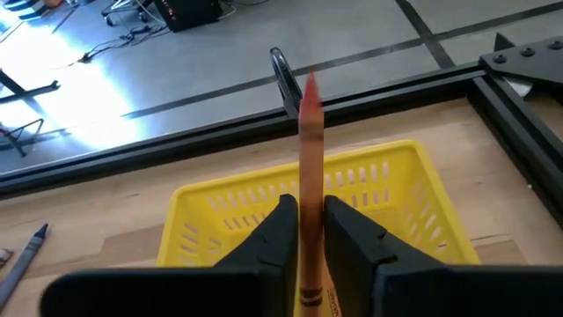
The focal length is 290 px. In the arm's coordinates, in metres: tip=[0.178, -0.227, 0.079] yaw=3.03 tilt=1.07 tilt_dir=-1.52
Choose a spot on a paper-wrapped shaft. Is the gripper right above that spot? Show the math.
Paper-wrapped shaft: at (310, 188)
Spot straight below the gripper: (314, 206)
Offset right in the picture ≈ 0.002 m
Offset up in the picture ≈ -0.004 m
Picture right, in the arm's axes = (cos(yaw), sin(yaw)) = (cos(3.03), sin(3.03)) = (-0.994, 0.111)
Picture up, in the arm's axes = (-sin(yaw), cos(yaw)) = (-0.111, -0.994)
Move = offset right * picture right + offset up * picture up = 0.002 * (-0.994, 0.111) + (-0.004) * (-0.111, -0.994) = (-0.002, 0.004) m
New position = tip + move = (0.178, -0.227) + (-0.002, 0.004) = (0.176, -0.223) m
Distance to move = sqrt((-0.002)^2 + 0.004^2) = 0.004 m
Lined up (within 0.02 m)? 0.004 < 0.02, so yes
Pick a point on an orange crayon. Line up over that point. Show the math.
Orange crayon: at (312, 132)
Spot straight below the gripper: (314, 206)
Offset right in the picture ≈ 0.006 m
Offset up in the picture ≈ 0.009 m
Picture right, in the arm's axes = (cos(yaw), sin(yaw)) = (cos(3.03), sin(3.03)) = (-0.994, 0.111)
Picture up, in the arm's axes = (-sin(yaw), cos(yaw)) = (-0.111, -0.994)
Move = offset right * picture right + offset up * picture up = 0.006 * (-0.994, 0.111) + 0.009 * (-0.111, -0.994) = (-0.007, -0.008) m
New position = tip + move = (0.178, -0.227) + (-0.007, -0.008) = (0.171, -0.235) m
Distance to move = sqrt((-0.007)^2 + (-0.008)^2) = 0.011 m
Lined up already (within 0.02 m)? 0.011 < 0.02, so yes
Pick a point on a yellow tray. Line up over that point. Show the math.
Yellow tray: at (221, 211)
Spot straight below the gripper: (314, 206)
Offset right in the picture ≈ -0.075 m
Offset up in the picture ≈ 0.039 m
Picture right, in the arm's axes = (cos(yaw), sin(yaw)) = (cos(3.03), sin(3.03)) = (-0.994, 0.111)
Picture up, in the arm's axes = (-sin(yaw), cos(yaw)) = (-0.111, -0.994)
Move = offset right * picture right + offset up * picture up = -0.075 * (-0.994, 0.111) + 0.039 * (-0.111, -0.994) = (0.070, -0.047) m
New position = tip + move = (0.178, -0.227) + (0.070, -0.047) = (0.248, -0.274) m
Distance to move = sqrt(0.070^2 + (-0.047)^2) = 0.084 m
Lined up already (within 0.02 m)? 0.084 >= 0.02, so no
